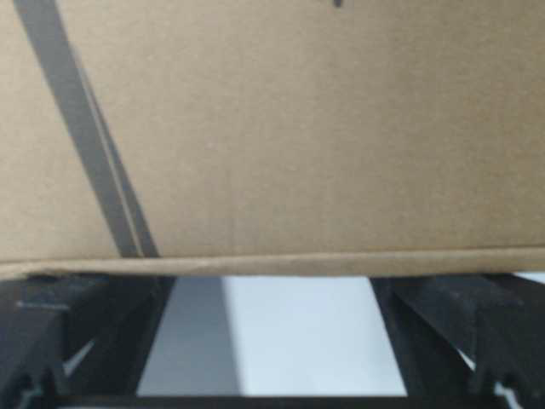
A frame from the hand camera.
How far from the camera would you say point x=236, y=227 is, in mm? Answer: 97mm
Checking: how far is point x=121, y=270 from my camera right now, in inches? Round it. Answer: 4in
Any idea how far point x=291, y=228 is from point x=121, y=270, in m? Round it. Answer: 0.03m
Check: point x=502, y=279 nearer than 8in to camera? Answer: Yes
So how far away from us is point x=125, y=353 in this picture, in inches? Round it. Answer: 5in
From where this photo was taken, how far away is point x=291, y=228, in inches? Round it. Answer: 4in
